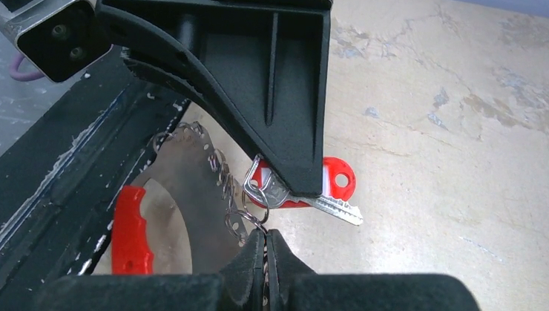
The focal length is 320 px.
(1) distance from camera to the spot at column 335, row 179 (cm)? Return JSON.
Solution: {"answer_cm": 14.5}
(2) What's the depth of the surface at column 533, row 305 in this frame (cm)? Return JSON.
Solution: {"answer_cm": 22.3}
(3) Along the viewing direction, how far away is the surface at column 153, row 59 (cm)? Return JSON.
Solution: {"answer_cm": 16.1}
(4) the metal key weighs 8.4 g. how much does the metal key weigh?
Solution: the key weighs 8.4 g.
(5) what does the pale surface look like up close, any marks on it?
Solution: it's cream-coloured with blotchy, worn-looking grey and tan patches.
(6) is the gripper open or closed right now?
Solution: it looks closed
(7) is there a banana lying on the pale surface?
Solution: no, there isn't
